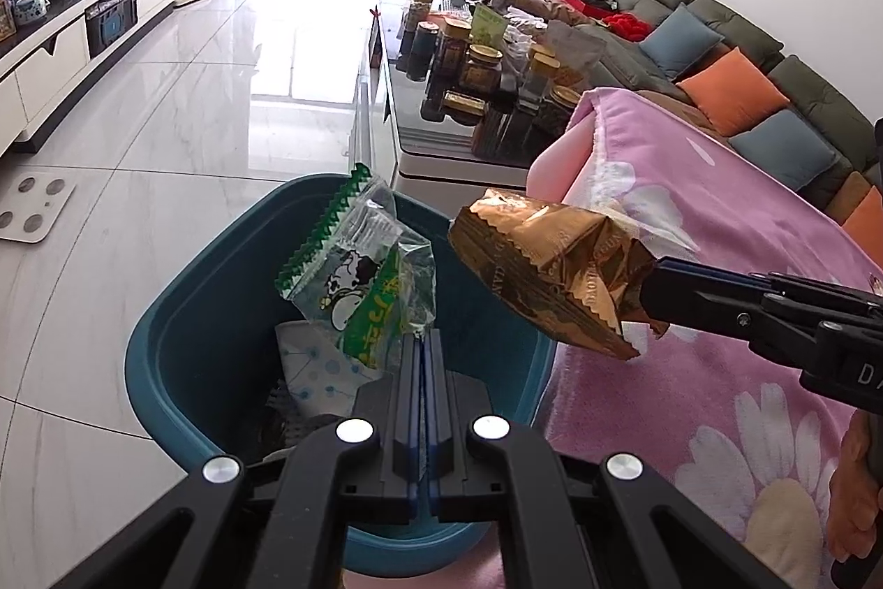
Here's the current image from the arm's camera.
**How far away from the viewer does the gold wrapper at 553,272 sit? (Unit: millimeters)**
Estimated at 121 millimeters.

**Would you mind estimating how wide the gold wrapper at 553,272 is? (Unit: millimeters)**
That'd be about 39 millimeters.

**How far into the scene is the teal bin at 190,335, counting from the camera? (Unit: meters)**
Approximately 0.190 meters.

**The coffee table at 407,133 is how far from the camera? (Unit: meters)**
It's about 0.848 meters away.

